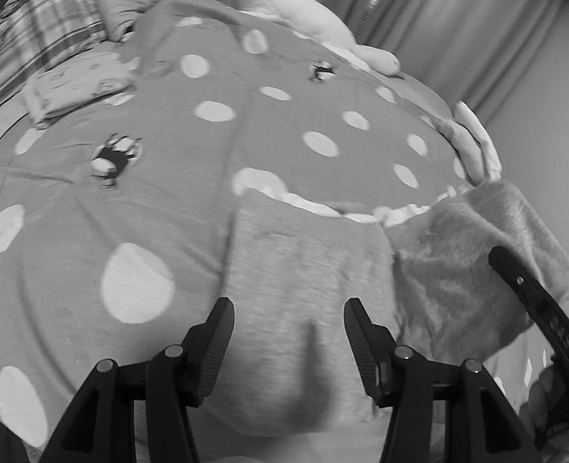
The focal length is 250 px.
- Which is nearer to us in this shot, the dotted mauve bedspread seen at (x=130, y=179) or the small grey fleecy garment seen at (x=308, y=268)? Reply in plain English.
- It's the small grey fleecy garment.
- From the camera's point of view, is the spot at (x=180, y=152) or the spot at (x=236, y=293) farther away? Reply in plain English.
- The spot at (x=180, y=152) lies farther out.
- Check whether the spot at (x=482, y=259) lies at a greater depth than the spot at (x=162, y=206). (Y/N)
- N
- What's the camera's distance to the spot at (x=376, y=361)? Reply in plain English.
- That's 2.8 in.
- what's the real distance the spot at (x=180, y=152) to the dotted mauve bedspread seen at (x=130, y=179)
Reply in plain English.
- Roughly 3.1 in in a straight line.
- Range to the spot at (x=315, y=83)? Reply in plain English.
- The depth is 21.6 in.
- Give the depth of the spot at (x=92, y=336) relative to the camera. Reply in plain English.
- Estimated at 5.4 in.
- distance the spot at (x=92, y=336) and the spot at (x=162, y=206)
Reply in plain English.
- approx 5.7 in
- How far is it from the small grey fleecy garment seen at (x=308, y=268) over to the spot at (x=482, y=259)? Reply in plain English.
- Close to 5.7 in.
